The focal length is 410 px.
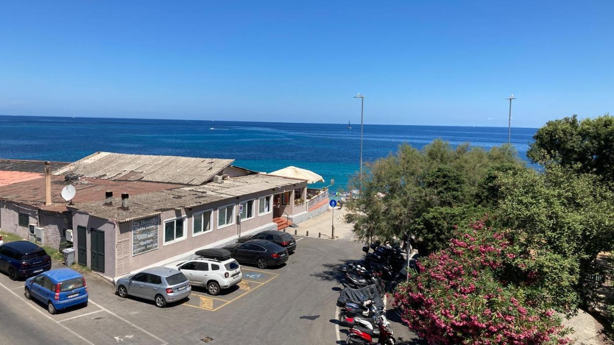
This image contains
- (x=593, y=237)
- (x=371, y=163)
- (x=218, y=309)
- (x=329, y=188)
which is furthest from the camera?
(x=329, y=188)

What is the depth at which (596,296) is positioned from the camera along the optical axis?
12.1 meters

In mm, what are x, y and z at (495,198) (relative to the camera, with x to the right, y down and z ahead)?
(8661, 1200, 18656)

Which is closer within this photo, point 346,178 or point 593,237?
point 593,237

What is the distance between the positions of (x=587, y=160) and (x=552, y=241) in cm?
1287

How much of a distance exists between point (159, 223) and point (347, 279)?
9922 mm

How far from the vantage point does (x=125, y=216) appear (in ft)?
63.2

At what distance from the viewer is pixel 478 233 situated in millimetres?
12750

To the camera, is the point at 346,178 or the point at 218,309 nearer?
the point at 218,309

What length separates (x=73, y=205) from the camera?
20.7 metres

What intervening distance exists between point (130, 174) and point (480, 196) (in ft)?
86.3

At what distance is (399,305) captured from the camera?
43.6 ft

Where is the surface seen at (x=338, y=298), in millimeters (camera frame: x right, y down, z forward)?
(1340, 5289, 17078)

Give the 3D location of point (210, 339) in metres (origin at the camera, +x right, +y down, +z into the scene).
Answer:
(-3.33, 5.80, 14.08)

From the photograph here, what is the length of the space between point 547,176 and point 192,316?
14.6m

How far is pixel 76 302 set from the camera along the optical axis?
51.2 ft

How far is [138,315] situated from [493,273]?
12.9m

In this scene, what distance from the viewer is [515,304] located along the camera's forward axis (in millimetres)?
10141

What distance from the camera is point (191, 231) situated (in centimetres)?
2305

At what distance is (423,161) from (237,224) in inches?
504

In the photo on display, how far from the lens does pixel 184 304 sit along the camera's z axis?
57.3ft

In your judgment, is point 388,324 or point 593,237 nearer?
point 593,237

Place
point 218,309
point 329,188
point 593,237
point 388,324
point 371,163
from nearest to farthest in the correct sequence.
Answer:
point 593,237, point 388,324, point 218,309, point 371,163, point 329,188
